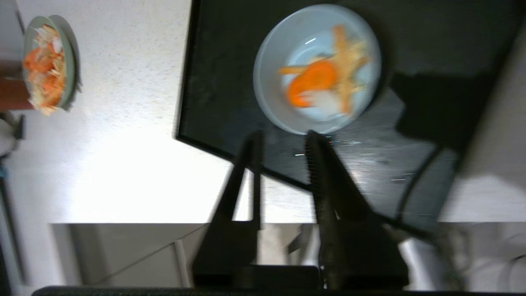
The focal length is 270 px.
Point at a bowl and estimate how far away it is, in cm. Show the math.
Location: (298, 40)
Opposite edges: (253, 69), (381, 69)
Span in pixels = 381 - 253 = 128 px
Real span ≈ 13.9 cm
Depth = focal length × real span / span in pixels = 270 × 13.9 / 128 = 29.3 cm
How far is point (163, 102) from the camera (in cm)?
45.7
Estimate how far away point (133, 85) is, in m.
0.494
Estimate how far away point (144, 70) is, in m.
0.474
